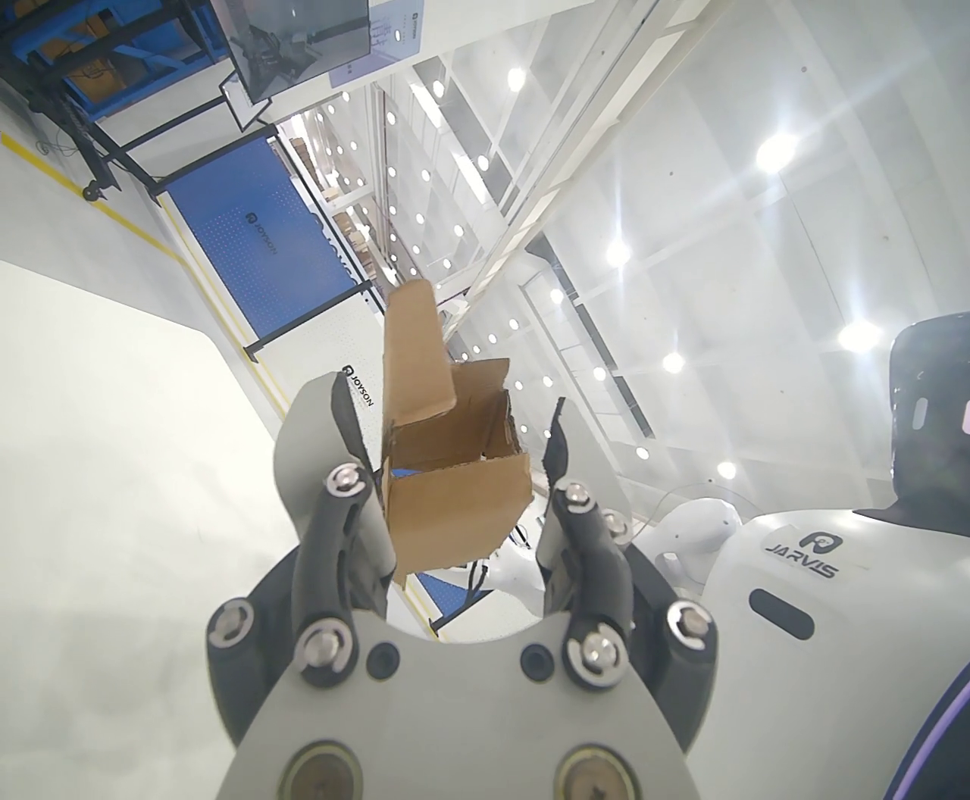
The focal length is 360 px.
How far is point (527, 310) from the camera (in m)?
6.418
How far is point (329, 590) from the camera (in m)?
0.067
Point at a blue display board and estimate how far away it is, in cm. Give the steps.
Location: (240, 204)
Opposite edges: (215, 161), (306, 312)
Size in the image = √((306 − 215)² + (312 − 161)²) = 176 px
True size ≈ 145.1 cm
Distance = focal length × true size ÷ size in the image = 360 × 145.1 ÷ 176 = 296.8 cm
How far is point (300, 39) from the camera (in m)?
1.886
